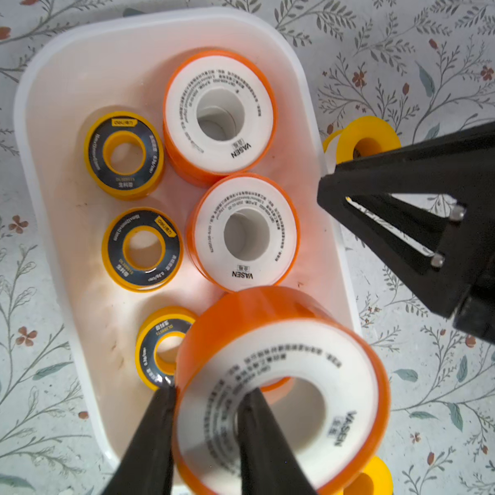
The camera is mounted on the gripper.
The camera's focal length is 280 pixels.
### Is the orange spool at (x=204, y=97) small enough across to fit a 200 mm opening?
Yes

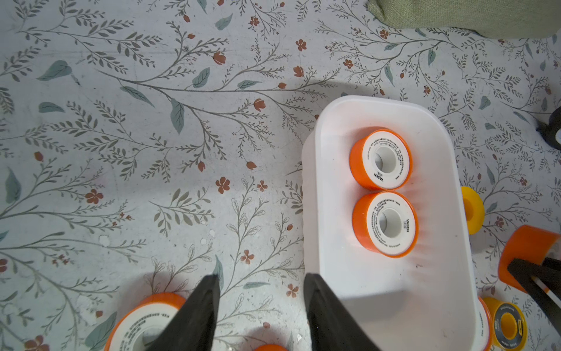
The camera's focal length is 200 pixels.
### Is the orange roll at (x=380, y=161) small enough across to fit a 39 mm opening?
No

